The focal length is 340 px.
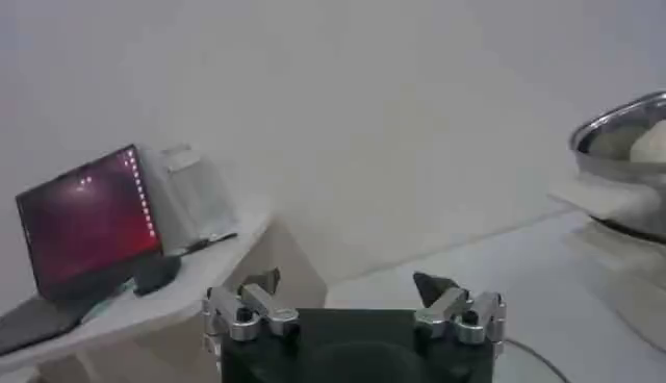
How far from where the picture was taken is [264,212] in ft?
2.517

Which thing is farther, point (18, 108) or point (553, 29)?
point (18, 108)

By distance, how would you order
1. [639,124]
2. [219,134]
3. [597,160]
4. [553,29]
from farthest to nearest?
[219,134] > [553,29] > [639,124] > [597,160]

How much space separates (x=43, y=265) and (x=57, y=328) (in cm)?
41.1

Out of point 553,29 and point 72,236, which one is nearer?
point 553,29

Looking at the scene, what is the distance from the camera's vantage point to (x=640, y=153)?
40.1cm

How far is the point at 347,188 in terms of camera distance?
72.9 centimetres

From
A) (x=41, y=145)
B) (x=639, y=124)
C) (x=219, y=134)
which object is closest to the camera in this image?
(x=639, y=124)

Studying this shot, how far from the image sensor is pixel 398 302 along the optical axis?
2.036 feet

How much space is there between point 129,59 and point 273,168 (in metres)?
0.385

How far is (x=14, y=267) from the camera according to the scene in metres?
0.908

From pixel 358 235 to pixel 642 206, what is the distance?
51.4cm

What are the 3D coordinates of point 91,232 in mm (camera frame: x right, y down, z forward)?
(-562, 85, 789)

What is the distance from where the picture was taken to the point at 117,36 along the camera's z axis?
72.3 cm

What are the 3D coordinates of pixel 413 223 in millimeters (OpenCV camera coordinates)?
(168, 58, 727)

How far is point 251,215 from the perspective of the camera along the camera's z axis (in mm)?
773

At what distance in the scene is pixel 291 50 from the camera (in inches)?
26.63

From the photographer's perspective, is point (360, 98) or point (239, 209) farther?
point (239, 209)

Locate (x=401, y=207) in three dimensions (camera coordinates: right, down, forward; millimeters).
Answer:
(141, 25, 722)

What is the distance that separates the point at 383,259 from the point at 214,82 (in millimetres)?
520

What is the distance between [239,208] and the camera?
773mm

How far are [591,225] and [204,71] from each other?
709 mm

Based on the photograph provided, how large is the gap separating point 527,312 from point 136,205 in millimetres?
779
